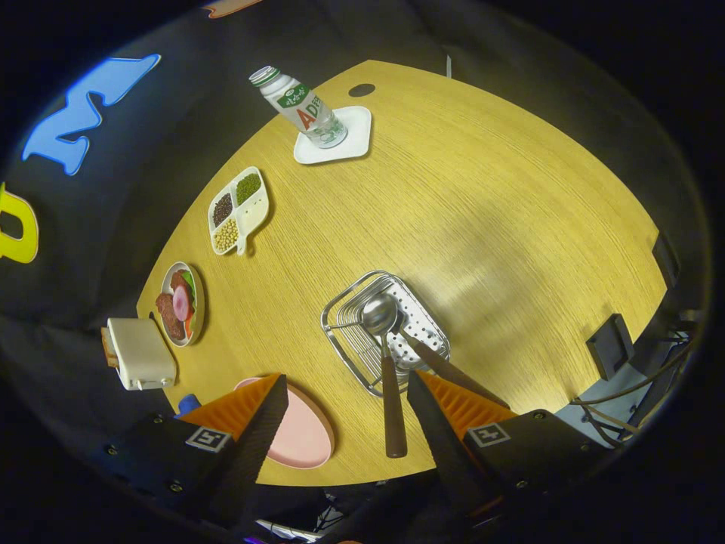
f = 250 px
The depth of the steel spoon at (381, 318) is 25 cm.
From the viewpoint of this photo, the surface at (482, 214) is 25 cm away.
The surface at (408, 430) appears at a camera distance of 23 cm.
The straight-line distance between the steel spoon at (381, 318) and the surface at (272, 140) is 43 cm.
With the surface at (279, 255) set to zero depth, the surface at (171, 354) sits at 8 cm.
The camera sees the surface at (491, 323) at a depth of 23 cm.
